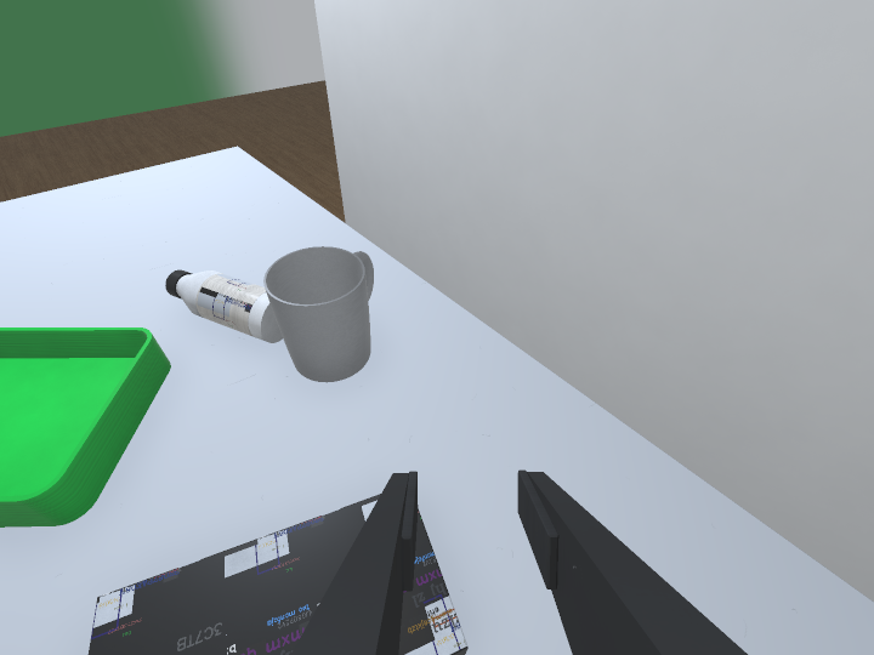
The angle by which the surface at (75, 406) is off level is 0 degrees.
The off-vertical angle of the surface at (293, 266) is 0 degrees.
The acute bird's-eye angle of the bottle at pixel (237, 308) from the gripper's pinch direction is 24 degrees.
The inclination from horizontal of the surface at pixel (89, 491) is 90 degrees.
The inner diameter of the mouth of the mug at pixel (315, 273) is 0.08 m.
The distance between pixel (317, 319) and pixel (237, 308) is 0.12 m.
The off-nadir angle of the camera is 46 degrees.
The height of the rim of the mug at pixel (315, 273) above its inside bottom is 0.09 m.
